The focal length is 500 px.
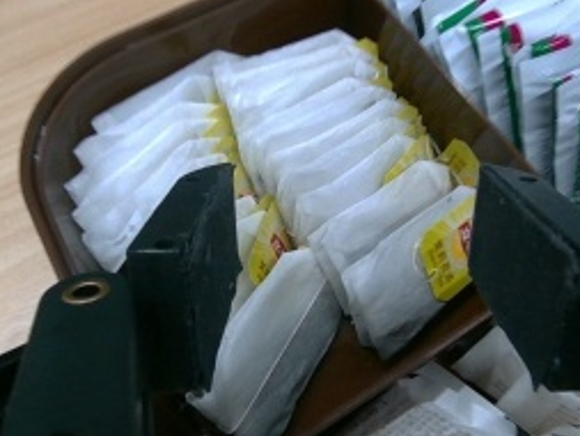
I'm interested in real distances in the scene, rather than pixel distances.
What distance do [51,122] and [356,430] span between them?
12.3 centimetres

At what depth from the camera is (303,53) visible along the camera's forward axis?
17.8 centimetres

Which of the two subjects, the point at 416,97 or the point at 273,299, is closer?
the point at 273,299

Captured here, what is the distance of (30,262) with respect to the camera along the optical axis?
0.194 metres

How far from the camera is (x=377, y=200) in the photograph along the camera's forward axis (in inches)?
6.25

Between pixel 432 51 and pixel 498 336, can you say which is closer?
pixel 498 336

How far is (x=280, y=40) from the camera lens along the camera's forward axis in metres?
0.186

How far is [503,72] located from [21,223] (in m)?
0.188

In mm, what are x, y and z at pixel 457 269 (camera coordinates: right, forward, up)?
(54, 158, -17)

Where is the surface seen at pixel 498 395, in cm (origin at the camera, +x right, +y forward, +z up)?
(6.0, 13.9, -5.1)

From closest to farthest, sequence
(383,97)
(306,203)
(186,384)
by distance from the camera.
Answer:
(186,384), (306,203), (383,97)

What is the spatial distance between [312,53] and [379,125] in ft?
0.120

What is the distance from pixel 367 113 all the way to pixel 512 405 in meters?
0.100

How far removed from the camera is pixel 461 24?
0.536 feet

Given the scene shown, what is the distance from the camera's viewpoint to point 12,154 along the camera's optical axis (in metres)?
0.215

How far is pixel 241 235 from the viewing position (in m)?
0.156

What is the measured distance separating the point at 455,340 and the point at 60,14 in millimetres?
236

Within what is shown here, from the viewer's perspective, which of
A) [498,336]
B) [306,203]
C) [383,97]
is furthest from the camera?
[383,97]

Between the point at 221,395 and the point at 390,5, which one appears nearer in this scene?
the point at 221,395

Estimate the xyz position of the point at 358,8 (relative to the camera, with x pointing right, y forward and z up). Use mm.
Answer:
(26, 182, 78)

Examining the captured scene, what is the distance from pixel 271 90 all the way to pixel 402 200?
0.191 feet

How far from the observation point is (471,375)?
147 mm

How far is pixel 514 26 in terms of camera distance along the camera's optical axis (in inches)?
6.10
